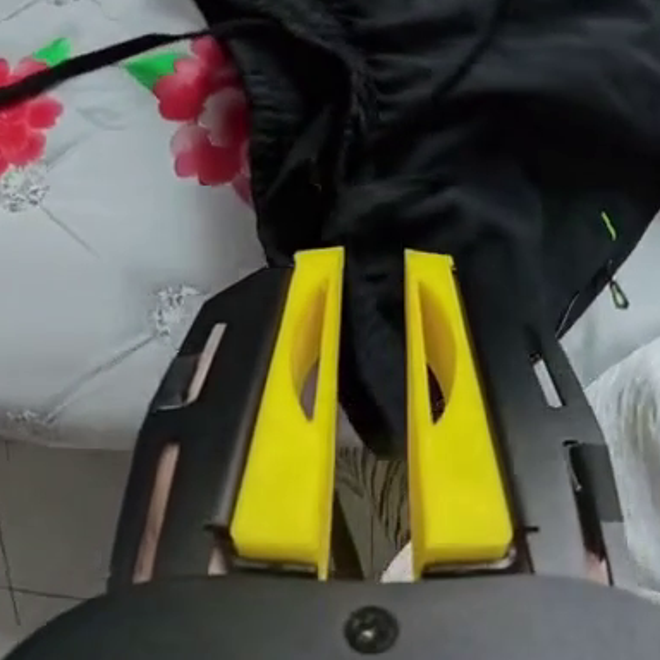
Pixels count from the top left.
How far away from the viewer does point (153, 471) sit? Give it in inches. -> 3.0 in.
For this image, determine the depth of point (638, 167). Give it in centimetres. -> 28.4 cm.
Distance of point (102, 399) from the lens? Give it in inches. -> 9.4 in.
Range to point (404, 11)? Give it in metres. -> 0.242 m.
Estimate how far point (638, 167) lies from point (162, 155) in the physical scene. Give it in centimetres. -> 31.5 cm.
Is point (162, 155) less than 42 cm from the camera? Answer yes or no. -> Yes.
